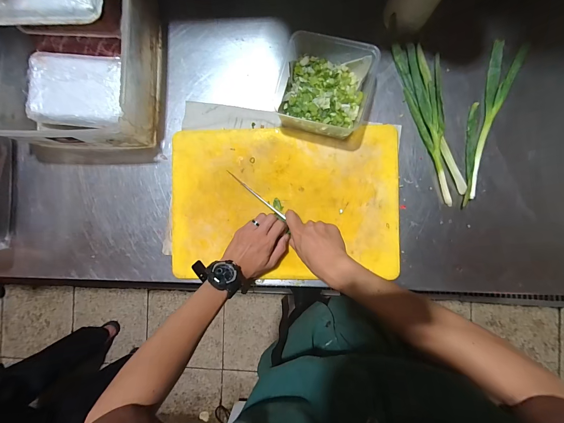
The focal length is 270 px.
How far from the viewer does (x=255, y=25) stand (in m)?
0.569

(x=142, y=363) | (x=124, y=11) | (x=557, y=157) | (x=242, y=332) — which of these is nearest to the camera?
(x=142, y=363)

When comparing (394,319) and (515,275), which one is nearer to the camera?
(394,319)

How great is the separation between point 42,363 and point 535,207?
169.9cm

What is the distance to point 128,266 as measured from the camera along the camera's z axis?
56.2 cm

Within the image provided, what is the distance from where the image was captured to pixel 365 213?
52.5 cm

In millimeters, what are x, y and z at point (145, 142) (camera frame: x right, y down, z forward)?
(-269, -137, 537)

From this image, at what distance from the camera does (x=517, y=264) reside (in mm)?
518

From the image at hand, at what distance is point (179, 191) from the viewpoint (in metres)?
0.555

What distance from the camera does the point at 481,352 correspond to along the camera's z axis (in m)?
0.284

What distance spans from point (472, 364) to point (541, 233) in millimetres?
383

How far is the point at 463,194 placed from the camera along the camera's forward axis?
0.510 metres

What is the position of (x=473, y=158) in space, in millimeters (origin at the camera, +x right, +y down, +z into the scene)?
(360, -101, 513)

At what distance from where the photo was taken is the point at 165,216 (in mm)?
560

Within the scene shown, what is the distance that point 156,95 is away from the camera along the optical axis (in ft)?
1.845

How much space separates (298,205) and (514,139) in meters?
0.421

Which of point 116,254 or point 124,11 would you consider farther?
point 116,254

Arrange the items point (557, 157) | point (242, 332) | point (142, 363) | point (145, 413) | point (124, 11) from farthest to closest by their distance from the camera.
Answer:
point (242, 332)
point (557, 157)
point (124, 11)
point (142, 363)
point (145, 413)

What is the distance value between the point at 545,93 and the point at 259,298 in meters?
1.194

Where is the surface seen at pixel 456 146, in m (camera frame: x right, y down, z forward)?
(0.337, -0.126, 0.527)

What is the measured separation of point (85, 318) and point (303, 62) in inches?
62.70

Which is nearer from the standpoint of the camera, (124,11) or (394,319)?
(394,319)

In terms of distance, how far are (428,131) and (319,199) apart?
0.793ft
